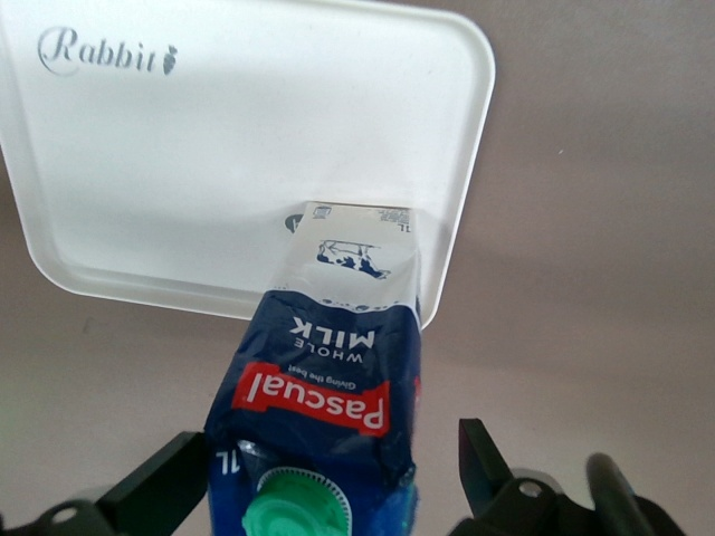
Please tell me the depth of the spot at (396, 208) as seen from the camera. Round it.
The depth is 11in.
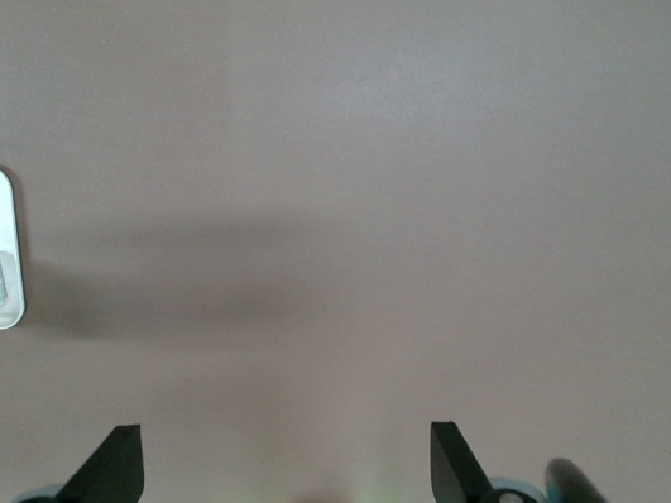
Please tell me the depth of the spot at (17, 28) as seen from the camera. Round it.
The depth is 22in.
